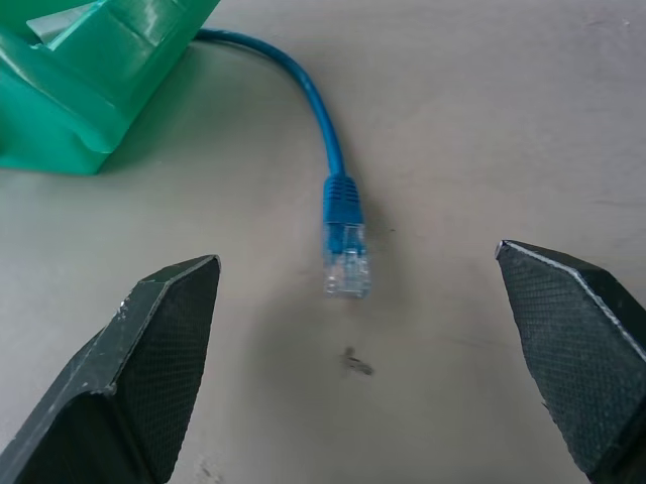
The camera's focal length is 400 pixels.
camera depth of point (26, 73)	0.10 m
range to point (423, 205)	0.13 m
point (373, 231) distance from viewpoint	0.12 m
